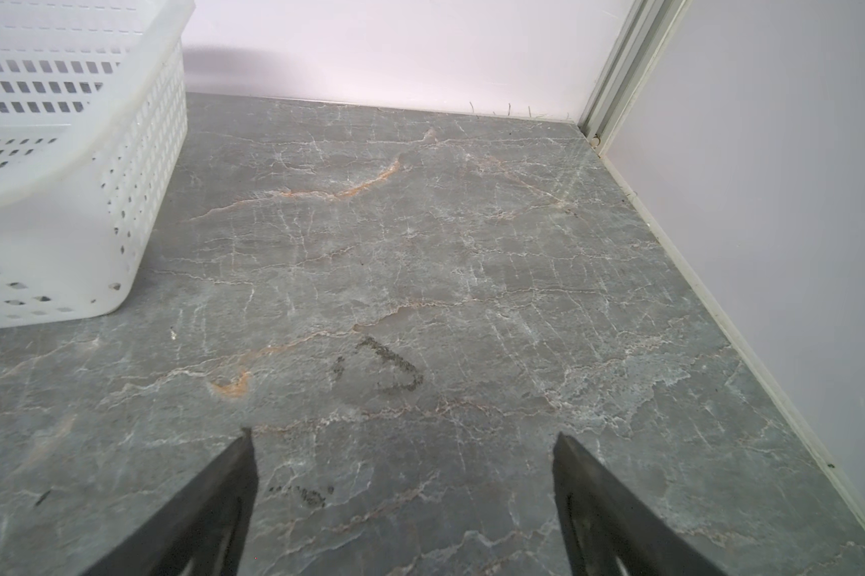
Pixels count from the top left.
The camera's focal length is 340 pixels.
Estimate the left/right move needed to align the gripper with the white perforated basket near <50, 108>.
Left by 28.8 cm.
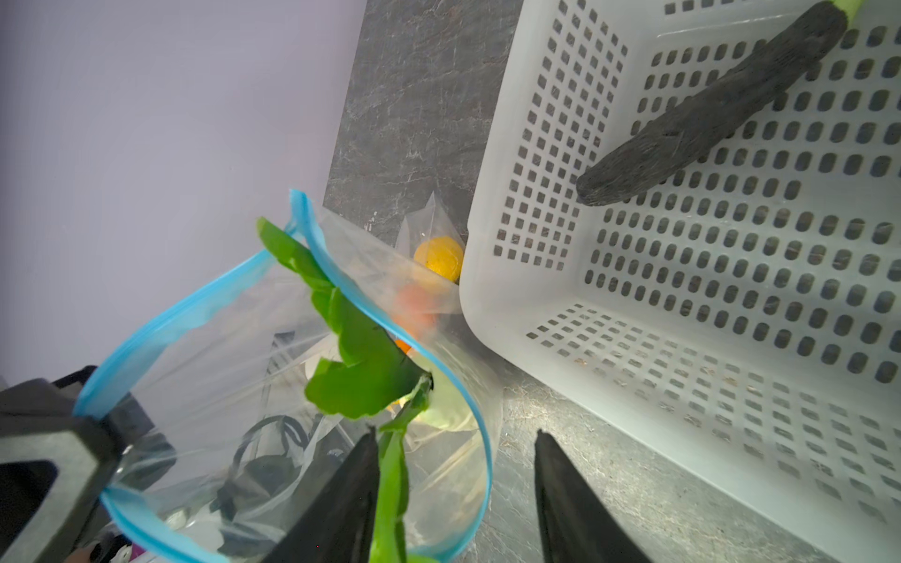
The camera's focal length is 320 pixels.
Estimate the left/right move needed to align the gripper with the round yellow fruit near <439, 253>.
Left by 1.4 cm.
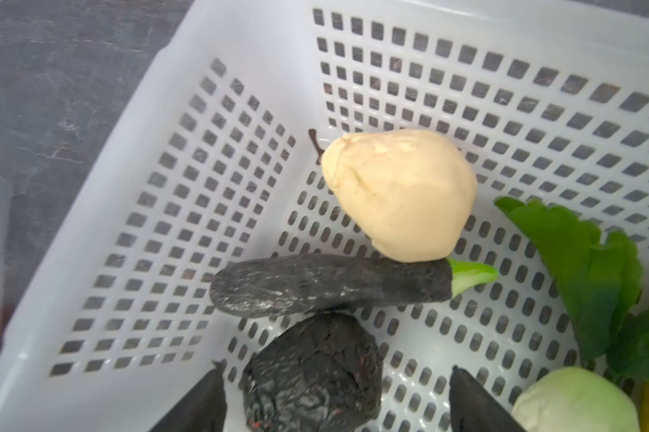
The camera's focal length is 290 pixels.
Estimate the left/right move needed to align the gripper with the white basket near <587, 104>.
Right by 10.7 cm.
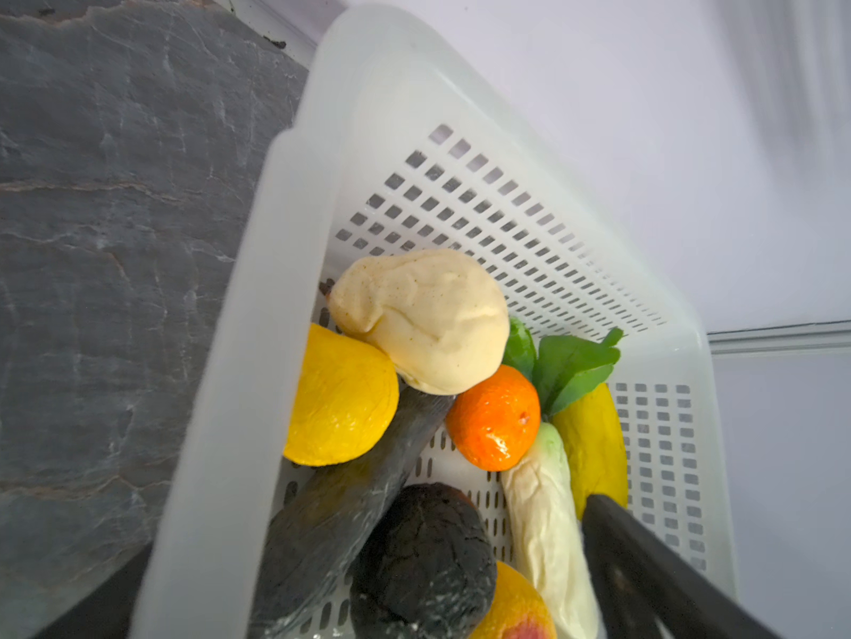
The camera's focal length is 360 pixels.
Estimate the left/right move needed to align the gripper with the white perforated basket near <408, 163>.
Right by 0.6 cm.
